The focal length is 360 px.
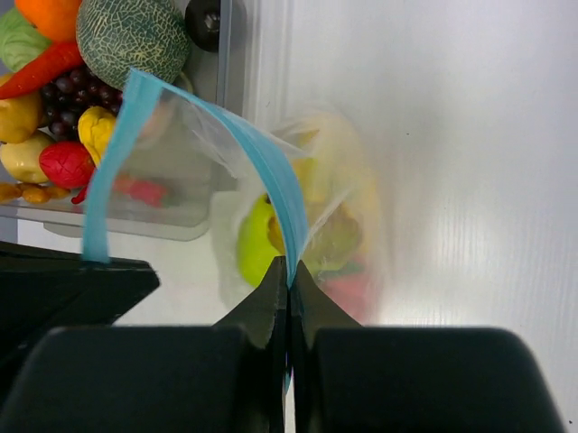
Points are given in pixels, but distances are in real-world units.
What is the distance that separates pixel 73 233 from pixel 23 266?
0.312 meters

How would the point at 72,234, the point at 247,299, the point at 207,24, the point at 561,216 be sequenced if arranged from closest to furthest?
the point at 247,299 < the point at 561,216 < the point at 207,24 < the point at 72,234

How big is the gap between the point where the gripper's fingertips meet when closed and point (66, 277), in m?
0.103

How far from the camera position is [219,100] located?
1.137 ft

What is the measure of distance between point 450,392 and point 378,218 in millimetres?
352

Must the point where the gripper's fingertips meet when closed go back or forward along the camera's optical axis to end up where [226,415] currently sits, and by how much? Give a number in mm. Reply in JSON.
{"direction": "back", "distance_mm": 117}

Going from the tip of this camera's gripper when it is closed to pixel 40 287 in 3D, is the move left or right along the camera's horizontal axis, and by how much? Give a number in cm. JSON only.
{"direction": "left", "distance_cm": 10.9}

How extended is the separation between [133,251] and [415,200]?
0.358 metres

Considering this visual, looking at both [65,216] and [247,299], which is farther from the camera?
[65,216]

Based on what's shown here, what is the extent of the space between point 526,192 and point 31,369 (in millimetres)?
383

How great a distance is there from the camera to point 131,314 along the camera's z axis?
50.5 centimetres

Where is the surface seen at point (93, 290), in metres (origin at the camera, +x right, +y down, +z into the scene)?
(-0.097, 0.035, 0.172)

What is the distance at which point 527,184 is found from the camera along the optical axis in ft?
1.067

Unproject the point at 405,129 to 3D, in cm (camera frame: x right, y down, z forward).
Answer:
(11.6, -9.4, 36.3)

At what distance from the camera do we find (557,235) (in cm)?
31.9

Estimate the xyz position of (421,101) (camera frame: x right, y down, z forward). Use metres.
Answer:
(0.130, -0.120, 0.356)

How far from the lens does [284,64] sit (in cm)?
40.8

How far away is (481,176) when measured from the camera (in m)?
0.339

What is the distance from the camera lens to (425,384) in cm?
3.0

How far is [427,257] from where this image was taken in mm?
360

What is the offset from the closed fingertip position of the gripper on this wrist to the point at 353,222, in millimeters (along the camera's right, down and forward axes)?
(65, -17, 219)

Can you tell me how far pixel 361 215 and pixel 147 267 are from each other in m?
0.233

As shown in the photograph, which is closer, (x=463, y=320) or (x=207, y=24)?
(x=463, y=320)

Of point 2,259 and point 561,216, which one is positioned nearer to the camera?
point 2,259

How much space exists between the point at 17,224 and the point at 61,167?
9.06 inches

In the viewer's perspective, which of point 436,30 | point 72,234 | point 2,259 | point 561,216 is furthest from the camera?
point 72,234

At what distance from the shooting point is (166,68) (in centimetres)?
39.0
